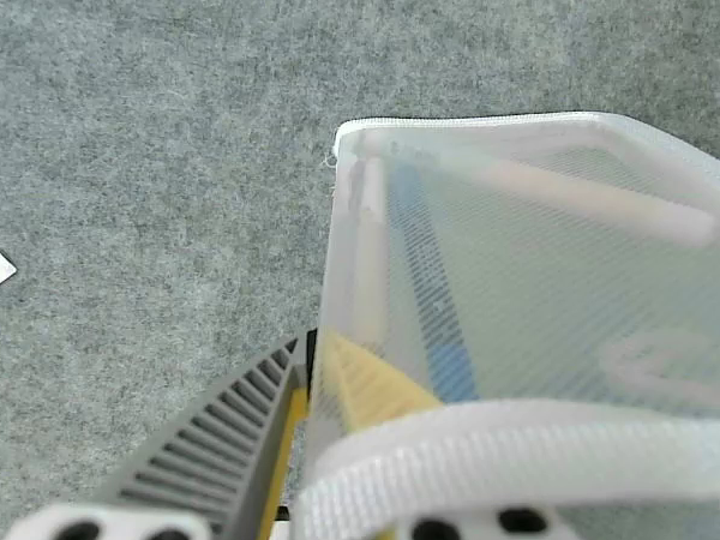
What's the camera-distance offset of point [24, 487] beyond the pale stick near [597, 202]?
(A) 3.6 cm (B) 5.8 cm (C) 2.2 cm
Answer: (B)
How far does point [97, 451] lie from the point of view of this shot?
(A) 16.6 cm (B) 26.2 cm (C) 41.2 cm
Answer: (B)
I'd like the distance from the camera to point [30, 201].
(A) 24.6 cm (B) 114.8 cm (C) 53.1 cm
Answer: (A)
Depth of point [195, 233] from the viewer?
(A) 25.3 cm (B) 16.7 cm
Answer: (A)
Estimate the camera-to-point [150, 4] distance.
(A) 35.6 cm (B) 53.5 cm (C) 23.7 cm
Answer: (C)
